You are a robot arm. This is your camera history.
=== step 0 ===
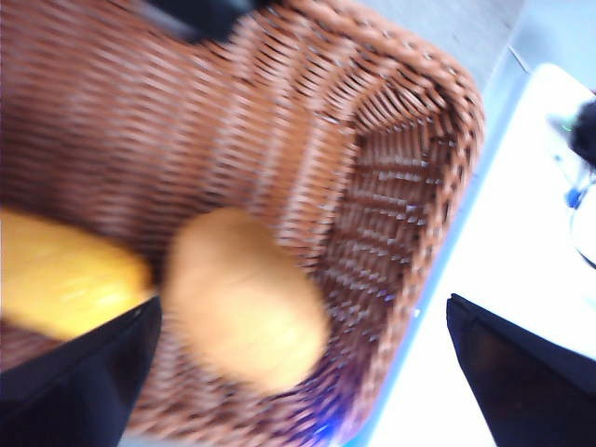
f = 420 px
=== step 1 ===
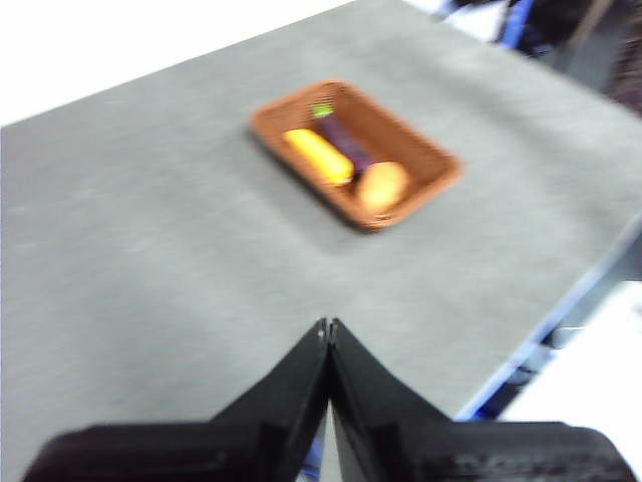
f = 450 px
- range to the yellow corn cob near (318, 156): 644 mm
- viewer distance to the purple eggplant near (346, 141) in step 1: 696 mm
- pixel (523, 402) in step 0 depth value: 88 mm
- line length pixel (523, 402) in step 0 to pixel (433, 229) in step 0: 149 mm
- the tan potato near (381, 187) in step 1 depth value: 634 mm
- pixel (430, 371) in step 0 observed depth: 330 mm
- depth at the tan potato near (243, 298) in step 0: 206 mm
